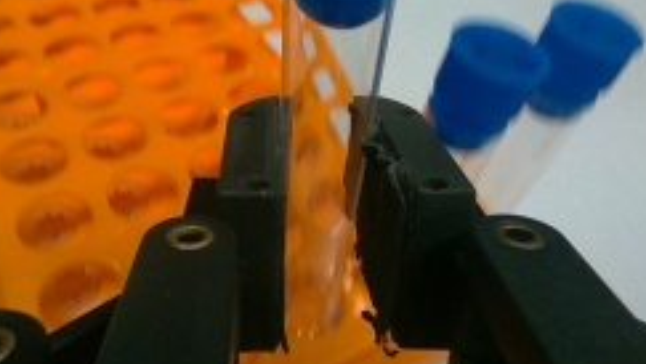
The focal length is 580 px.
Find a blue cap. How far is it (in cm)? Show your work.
Position in the image: (495, 67)
Opposite edges: (444, 56), (514, 113)
Apparent span = √((514 - 444)² + (113 - 56)²) = 90 px
Actual span ≈ 1.5 cm
Depth = focal length · actual span / apparent span = 580 · 1.5 / 90 = 9.7 cm
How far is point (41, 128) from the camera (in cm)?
16.5
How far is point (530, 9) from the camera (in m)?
0.338
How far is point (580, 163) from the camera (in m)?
0.247
